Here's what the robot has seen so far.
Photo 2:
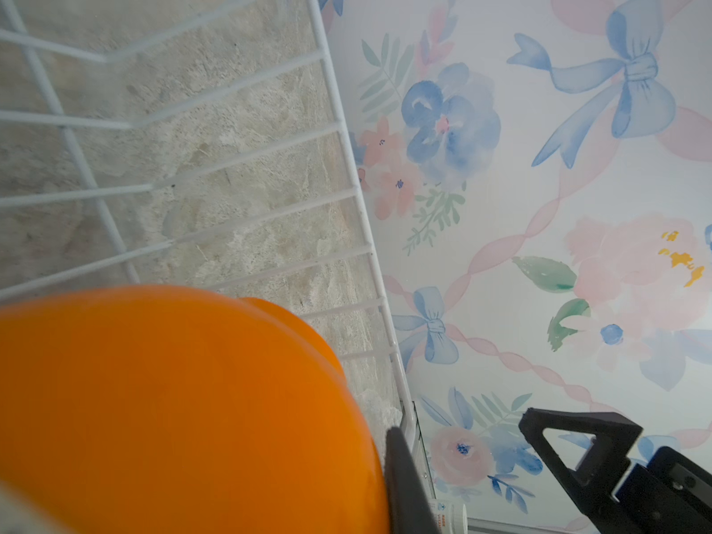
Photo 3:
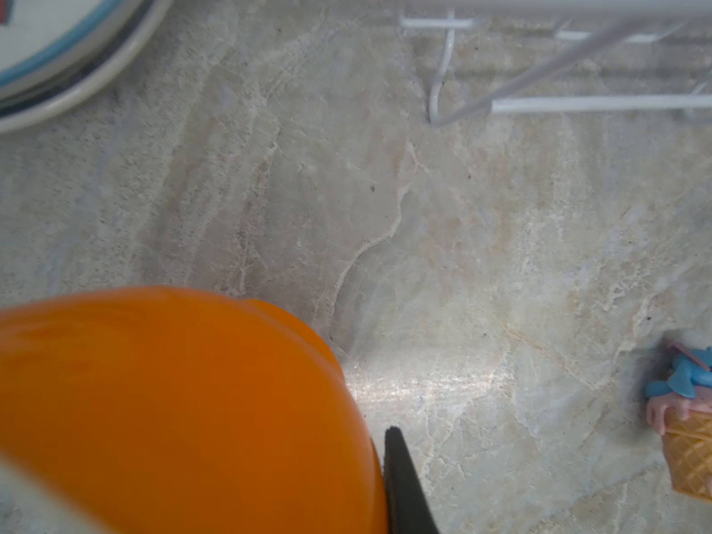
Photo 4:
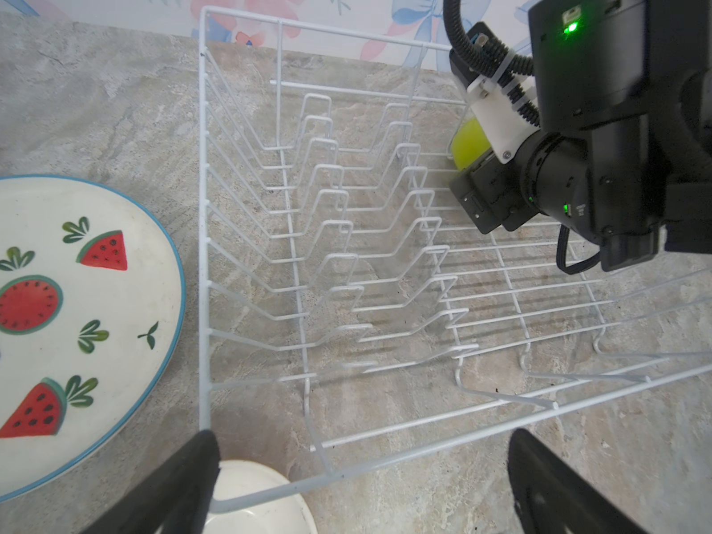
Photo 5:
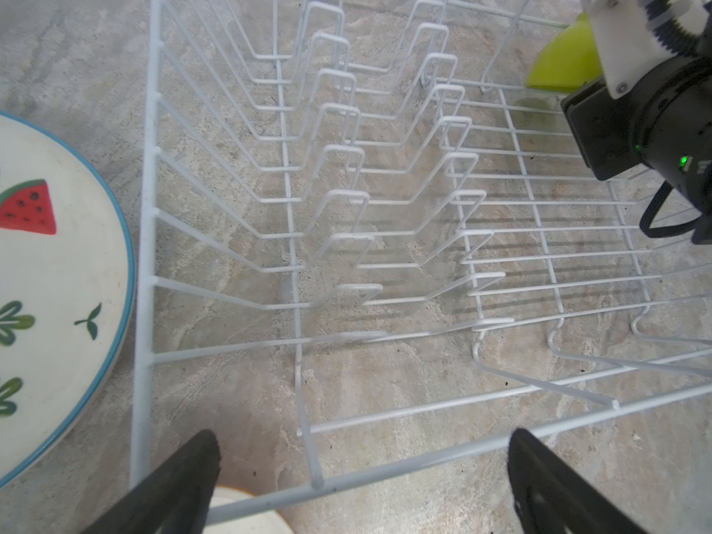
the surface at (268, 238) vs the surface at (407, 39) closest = the surface at (268, 238)
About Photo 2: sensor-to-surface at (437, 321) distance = 20.7 inches
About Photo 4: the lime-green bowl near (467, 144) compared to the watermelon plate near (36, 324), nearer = the watermelon plate
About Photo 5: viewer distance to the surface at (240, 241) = 9.3 inches
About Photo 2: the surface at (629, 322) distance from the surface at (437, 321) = 10.8 inches
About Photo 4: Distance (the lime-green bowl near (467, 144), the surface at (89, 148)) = 16.1 inches
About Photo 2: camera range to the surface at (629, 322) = 16.6 inches
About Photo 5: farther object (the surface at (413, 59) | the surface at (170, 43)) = the surface at (413, 59)
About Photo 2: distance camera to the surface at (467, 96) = 16.6 inches
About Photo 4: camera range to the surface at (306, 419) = 9.8 inches
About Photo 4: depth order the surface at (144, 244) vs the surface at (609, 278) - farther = the surface at (609, 278)
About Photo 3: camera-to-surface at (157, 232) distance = 5.6 inches
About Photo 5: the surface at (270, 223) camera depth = 9.6 inches
